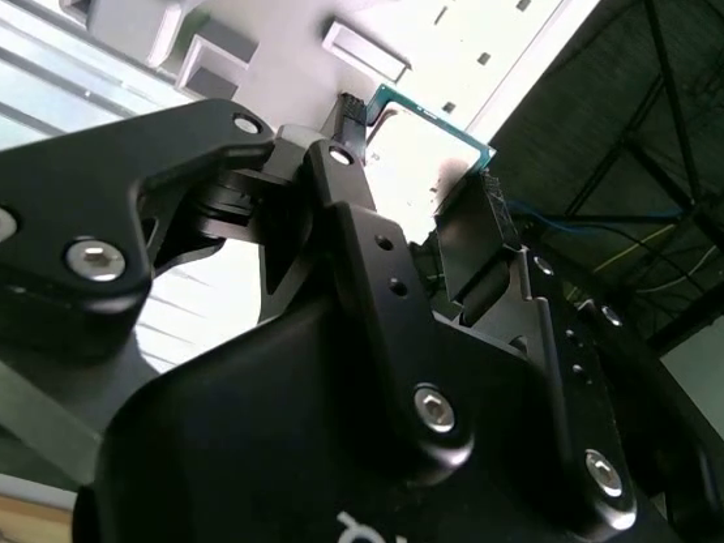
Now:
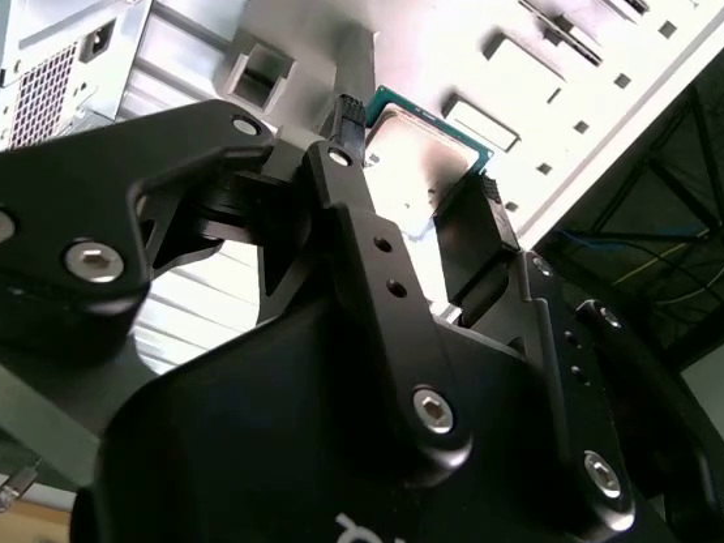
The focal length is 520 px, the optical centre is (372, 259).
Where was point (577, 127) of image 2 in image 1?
[479, 58]
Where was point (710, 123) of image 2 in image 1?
[687, 103]
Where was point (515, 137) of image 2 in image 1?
[406, 67]
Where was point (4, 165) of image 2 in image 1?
on the gripper
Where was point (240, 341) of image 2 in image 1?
on the gripper
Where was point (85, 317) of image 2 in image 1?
on the gripper
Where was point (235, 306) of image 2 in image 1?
hidden
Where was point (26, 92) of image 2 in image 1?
out of view
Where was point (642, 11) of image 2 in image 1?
out of view
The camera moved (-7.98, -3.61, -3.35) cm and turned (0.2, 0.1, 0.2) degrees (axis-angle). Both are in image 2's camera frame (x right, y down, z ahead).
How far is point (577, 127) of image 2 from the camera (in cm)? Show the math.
Same point in image 1: (479, 58)
Lens distortion: small
Corrected for the turn = (479, 58) rotated by (-0.2, -0.1, -0.2) degrees = (477, 60)
Disparity in x = 477 - 577 = -100 px
Pixels from centre = 477 - 372 = 105 px
Depth = (focal length · move right - pixels from centre · move ahead) / disparity = (520 · (-7.98) - 105 · (-3.35)) / (-100) = (-4149.6 - (-351.75)) / (-100) = -3797.85 / (-100) = 38.0 cm
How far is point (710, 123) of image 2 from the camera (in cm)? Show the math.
Same point in image 1: (687, 103)
Lens distortion: small
Corrected for the turn = (687, 103) rotated by (-0.2, -0.1, -0.2) degrees = (685, 104)
Disparity in x = 685 - 710 = -25 px
Pixels from centre = 685 - 372 = 313 px
Depth = (focal length · move right - pixels from centre · move ahead) / disparity = (520 · (-7.98) - 313 · (-3.35)) / (-25) = (-4149.6 - (-1048.55)) / (-25) = -3101.05 / (-25) = 124.0 cm
